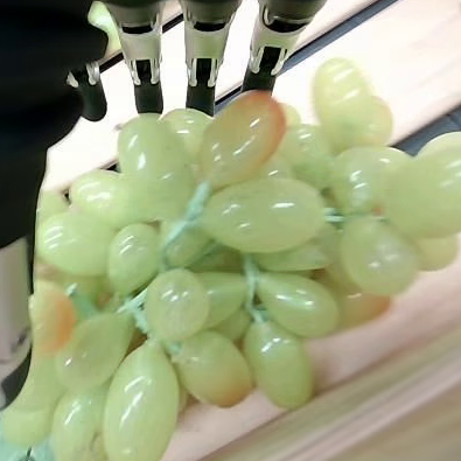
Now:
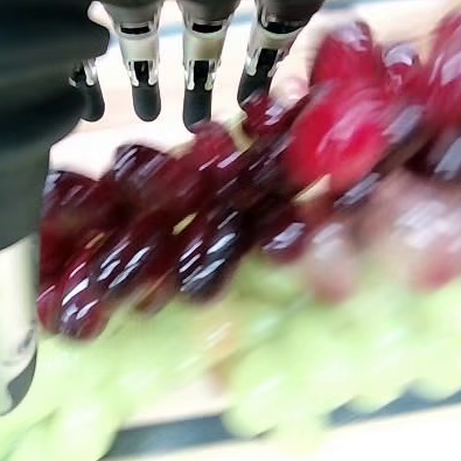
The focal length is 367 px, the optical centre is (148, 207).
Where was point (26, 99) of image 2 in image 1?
on the gripper
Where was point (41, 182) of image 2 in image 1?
on the gripper
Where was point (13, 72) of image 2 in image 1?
on the gripper
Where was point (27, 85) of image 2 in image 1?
on the gripper
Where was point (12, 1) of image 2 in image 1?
on the gripper
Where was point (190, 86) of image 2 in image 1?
on the gripper
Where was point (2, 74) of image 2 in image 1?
on the gripper
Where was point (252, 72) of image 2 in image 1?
on the gripper
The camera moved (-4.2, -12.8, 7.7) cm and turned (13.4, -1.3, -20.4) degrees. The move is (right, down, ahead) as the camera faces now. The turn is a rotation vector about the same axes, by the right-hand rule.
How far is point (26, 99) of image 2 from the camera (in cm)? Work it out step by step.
Same point in image 1: it moves with the camera, so can't triangulate
Estimated depth ≈ 5.3 cm
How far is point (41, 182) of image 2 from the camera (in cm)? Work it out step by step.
Same point in image 1: it moves with the camera, so can't triangulate
Estimated depth ≈ 6.3 cm
